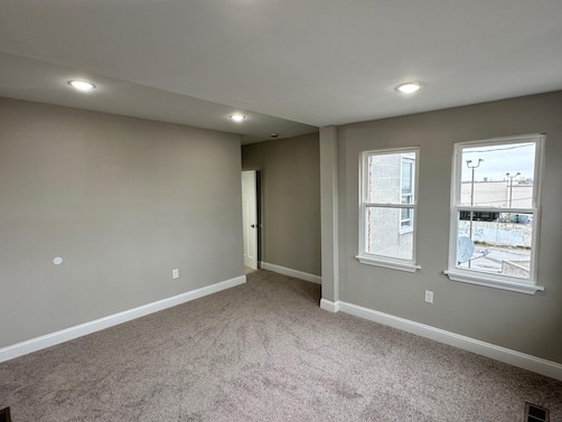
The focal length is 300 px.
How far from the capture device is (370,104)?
2.71 meters

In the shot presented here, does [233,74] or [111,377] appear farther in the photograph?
[111,377]

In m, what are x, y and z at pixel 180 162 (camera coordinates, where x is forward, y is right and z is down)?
(4.18, -1.36, -0.66)

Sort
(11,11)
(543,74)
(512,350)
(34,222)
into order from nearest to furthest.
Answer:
(11,11)
(543,74)
(512,350)
(34,222)

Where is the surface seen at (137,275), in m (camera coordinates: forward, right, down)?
(3.86, -1.79, 0.81)

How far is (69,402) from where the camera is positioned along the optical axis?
7.77 feet

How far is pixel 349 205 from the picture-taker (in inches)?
147

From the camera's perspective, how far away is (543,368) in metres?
2.43

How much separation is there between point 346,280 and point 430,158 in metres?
1.78

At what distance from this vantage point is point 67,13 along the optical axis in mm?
1314

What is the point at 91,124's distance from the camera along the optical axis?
3423mm

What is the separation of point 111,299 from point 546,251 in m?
4.44

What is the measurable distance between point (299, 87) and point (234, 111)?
50.7 inches

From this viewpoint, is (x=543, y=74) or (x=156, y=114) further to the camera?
(x=156, y=114)

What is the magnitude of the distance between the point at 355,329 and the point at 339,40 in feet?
9.59

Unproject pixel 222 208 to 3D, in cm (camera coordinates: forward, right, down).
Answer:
(472, -90, -3)

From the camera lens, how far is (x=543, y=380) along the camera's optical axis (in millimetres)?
2373

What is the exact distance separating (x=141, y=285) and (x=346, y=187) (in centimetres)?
287

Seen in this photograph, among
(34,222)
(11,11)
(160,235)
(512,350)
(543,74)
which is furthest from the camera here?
(160,235)

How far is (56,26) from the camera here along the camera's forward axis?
1.41 metres

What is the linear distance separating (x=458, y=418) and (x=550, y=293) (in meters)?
1.29

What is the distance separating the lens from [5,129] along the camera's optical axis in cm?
293

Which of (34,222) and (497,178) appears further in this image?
(34,222)
